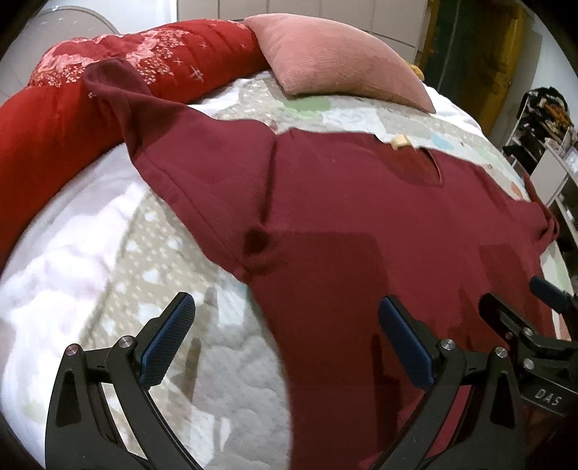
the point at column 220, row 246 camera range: 13.8cm
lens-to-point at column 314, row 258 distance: 14.4cm
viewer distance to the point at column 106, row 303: 11.6cm
